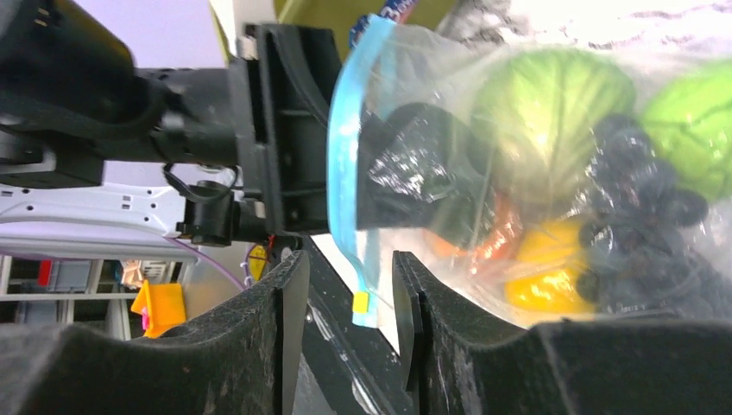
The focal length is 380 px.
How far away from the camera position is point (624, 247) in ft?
0.58

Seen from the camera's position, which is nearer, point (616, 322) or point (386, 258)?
point (616, 322)

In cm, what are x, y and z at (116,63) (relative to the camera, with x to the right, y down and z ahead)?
(-12.2, -7.1, 17.9)

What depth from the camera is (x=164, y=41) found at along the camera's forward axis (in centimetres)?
64.5

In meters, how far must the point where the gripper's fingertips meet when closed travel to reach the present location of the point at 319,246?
0.36

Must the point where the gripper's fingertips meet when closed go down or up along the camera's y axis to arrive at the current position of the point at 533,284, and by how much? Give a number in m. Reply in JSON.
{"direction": "down", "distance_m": 0.023}

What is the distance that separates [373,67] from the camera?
190 millimetres

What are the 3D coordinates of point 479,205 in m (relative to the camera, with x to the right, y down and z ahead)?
(0.062, -0.003, 0.208)

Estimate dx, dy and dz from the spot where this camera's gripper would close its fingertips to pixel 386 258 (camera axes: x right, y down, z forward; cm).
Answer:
(1.7, 0.9, 6.3)

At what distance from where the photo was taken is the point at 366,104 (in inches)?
7.07

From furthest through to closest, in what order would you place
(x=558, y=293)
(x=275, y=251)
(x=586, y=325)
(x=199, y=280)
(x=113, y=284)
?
1. (x=113, y=284)
2. (x=199, y=280)
3. (x=275, y=251)
4. (x=558, y=293)
5. (x=586, y=325)

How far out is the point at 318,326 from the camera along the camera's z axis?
0.48m

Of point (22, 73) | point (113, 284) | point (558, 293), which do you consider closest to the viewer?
point (22, 73)

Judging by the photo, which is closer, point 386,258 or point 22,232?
point 386,258

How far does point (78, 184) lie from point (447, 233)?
0.23 m

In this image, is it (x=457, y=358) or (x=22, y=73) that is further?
(x=22, y=73)

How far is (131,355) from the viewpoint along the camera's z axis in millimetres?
42

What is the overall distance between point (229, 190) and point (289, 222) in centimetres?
35.8

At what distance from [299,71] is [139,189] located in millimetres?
390

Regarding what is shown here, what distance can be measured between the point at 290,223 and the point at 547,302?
145 mm

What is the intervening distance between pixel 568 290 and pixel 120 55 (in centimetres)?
25.6

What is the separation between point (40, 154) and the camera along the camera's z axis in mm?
212

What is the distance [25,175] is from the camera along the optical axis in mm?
217

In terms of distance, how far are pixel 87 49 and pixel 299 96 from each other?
3.73 inches

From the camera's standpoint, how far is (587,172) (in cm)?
19.5

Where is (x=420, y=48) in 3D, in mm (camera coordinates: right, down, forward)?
(31, -97, 224)

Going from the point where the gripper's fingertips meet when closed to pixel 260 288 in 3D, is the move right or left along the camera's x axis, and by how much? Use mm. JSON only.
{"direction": "left", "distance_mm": 23}
